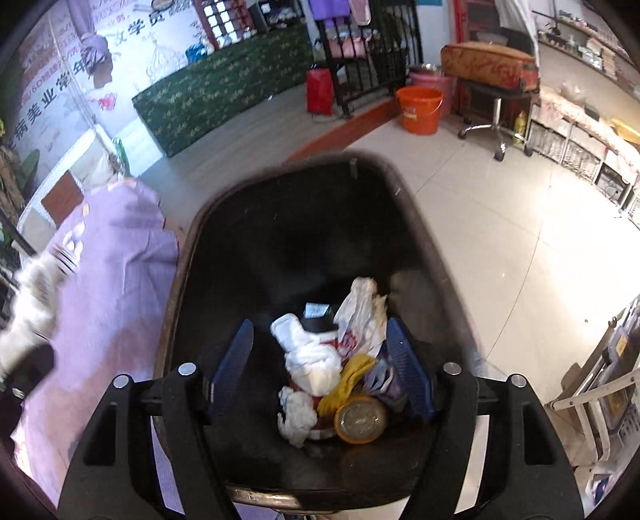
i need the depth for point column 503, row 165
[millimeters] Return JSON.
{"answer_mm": 1002}
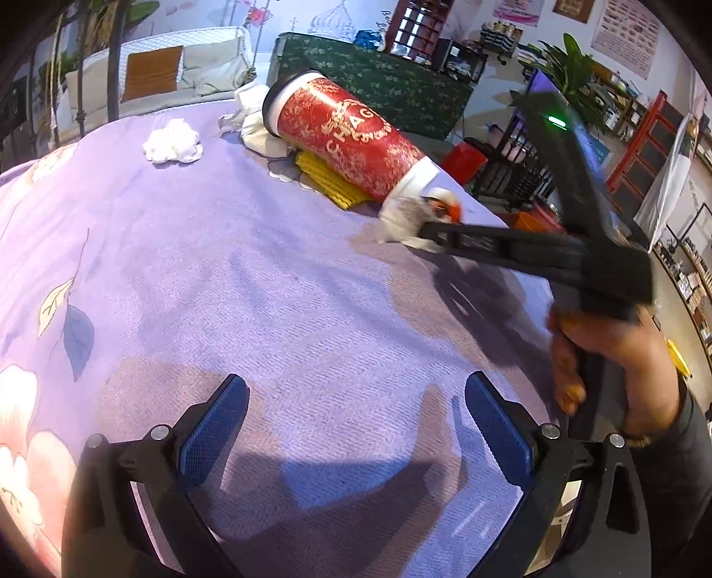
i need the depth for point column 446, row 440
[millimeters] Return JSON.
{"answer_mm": 123}
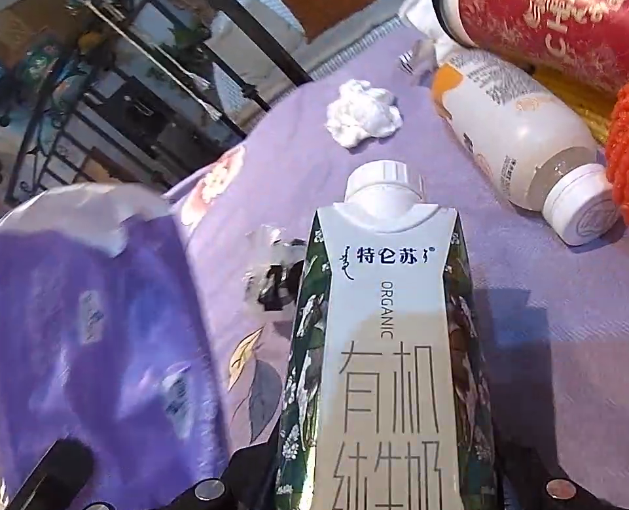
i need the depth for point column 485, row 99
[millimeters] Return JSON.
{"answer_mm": 180}
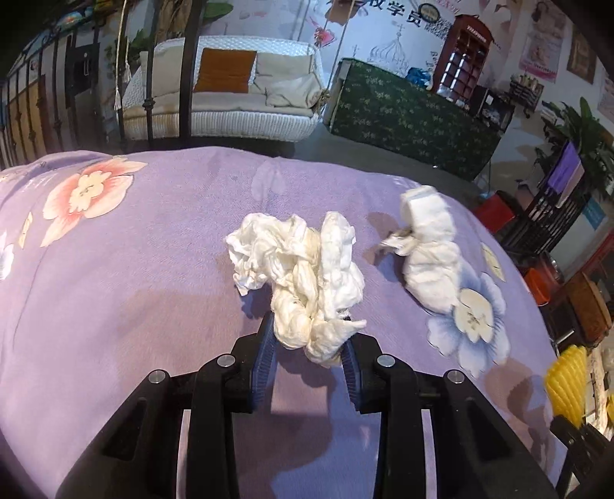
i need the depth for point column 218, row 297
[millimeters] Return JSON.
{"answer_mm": 163}
